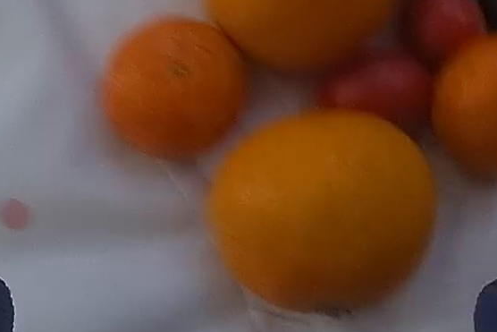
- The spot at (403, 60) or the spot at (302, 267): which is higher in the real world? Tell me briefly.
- The one that's higher is the spot at (302, 267).
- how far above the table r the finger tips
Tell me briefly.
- The fingertips are 2.5 cm off the table.
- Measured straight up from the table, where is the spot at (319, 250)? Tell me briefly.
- Measured up from the table, the spot at (319, 250) is at 2.8 cm.
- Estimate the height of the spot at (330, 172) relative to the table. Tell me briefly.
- Relative to the table, the height of the spot at (330, 172) is 2.9 cm.
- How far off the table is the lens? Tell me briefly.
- The camera is 16.0 cm above the table.
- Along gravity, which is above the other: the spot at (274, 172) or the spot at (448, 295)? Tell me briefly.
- Of the spot at (274, 172) and the spot at (448, 295), the spot at (274, 172) is higher.
